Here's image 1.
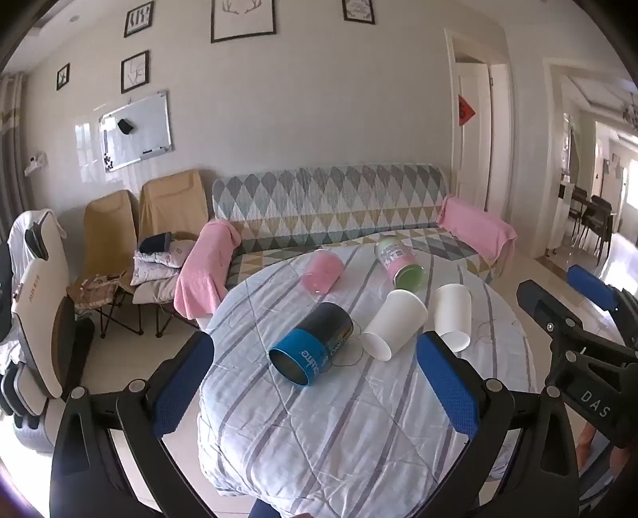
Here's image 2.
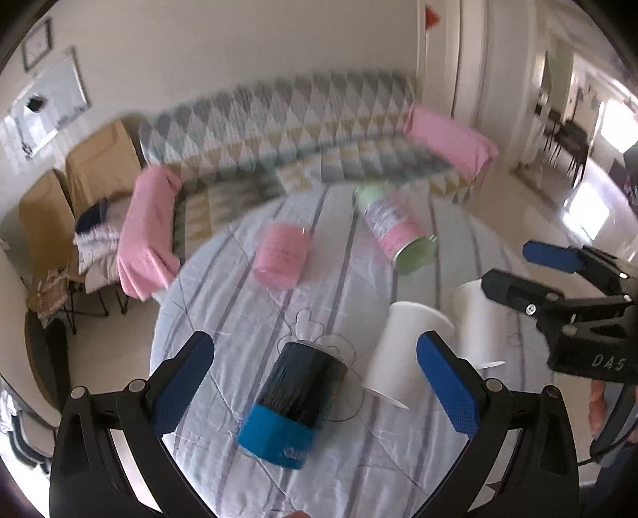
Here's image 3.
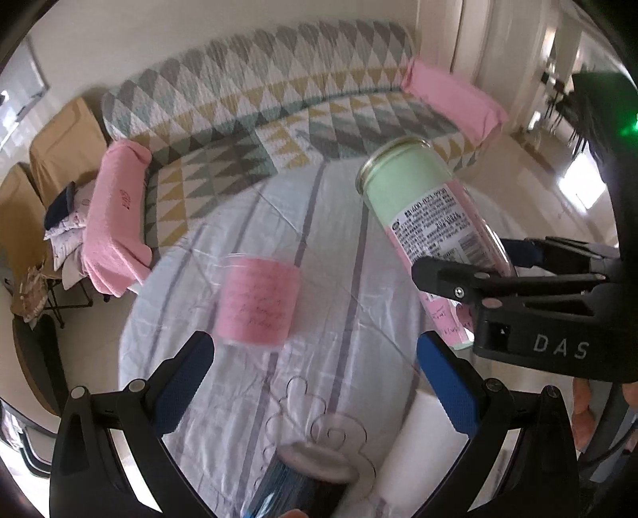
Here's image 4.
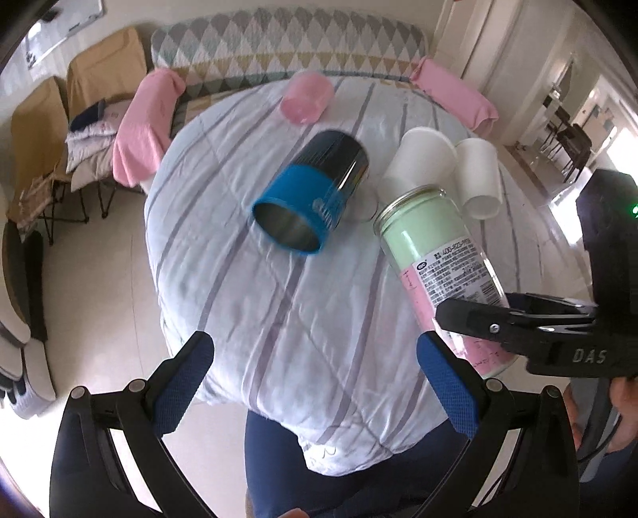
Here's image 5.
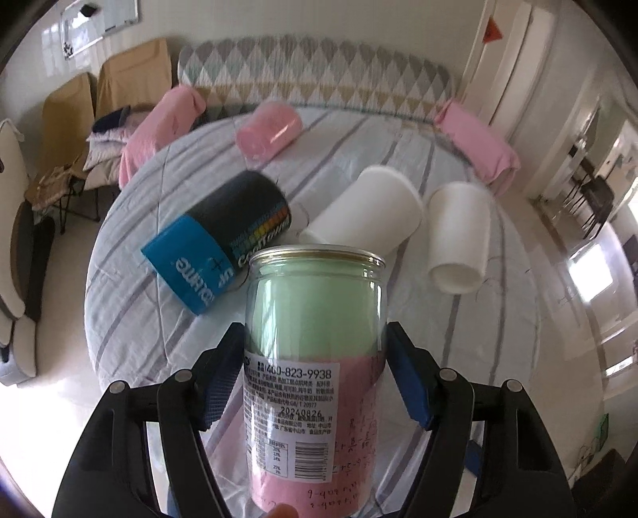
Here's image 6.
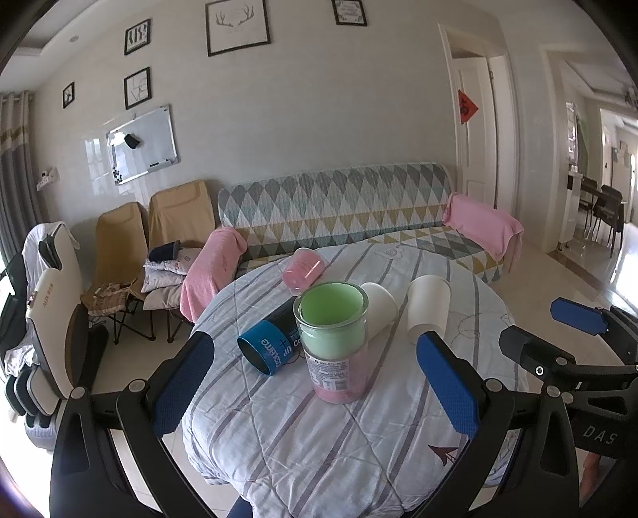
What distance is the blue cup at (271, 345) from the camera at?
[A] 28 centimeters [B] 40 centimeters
[A]
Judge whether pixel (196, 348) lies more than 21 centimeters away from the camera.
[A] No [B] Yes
[A]
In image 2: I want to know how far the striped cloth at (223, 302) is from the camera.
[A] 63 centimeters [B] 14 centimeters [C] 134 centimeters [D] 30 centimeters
[D]
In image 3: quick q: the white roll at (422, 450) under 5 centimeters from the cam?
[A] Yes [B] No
[B]
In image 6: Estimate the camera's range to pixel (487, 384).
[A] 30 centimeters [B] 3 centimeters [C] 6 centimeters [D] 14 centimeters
[C]
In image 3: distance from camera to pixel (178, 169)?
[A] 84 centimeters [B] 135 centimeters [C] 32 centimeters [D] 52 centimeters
[A]
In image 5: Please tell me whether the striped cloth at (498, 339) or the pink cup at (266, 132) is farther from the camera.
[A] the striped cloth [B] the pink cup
[B]
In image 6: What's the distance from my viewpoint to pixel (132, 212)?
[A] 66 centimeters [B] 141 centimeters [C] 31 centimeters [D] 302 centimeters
[B]
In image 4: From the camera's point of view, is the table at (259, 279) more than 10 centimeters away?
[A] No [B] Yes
[B]
